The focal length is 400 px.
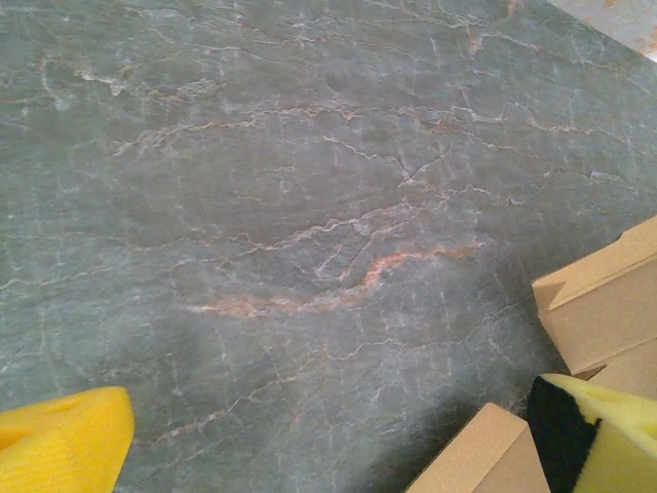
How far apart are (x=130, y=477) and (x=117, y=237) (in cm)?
10.2

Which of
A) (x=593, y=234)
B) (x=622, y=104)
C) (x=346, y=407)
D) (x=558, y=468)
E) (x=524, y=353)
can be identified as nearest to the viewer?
(x=558, y=468)

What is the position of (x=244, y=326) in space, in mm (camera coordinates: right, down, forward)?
(-38, 38, 195)

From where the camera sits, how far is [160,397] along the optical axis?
0.574 feet

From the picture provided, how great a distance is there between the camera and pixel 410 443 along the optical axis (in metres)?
0.212

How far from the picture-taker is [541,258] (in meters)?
0.275

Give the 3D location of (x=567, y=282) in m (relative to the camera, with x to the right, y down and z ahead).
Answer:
(0.127, 0.018, 0.208)

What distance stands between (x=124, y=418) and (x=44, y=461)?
0.025m

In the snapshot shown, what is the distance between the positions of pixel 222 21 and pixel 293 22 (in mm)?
43

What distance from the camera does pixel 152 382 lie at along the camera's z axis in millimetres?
175

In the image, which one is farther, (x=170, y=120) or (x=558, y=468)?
(x=170, y=120)

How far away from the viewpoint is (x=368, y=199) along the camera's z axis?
0.772 ft

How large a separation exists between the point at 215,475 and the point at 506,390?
171 millimetres

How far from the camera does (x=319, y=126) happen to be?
0.770ft

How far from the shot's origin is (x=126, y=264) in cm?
18.2

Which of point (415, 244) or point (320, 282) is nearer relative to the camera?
point (320, 282)

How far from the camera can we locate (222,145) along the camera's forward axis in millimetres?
211

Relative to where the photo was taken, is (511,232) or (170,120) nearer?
(170,120)

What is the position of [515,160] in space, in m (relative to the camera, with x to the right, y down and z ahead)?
(0.138, -0.062, 0.287)

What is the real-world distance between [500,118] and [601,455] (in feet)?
0.883

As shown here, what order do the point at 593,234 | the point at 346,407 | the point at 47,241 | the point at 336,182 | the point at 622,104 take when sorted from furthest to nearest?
the point at 622,104
the point at 593,234
the point at 336,182
the point at 346,407
the point at 47,241

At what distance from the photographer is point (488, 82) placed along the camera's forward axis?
29.5cm

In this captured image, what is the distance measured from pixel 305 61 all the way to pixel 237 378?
0.183m
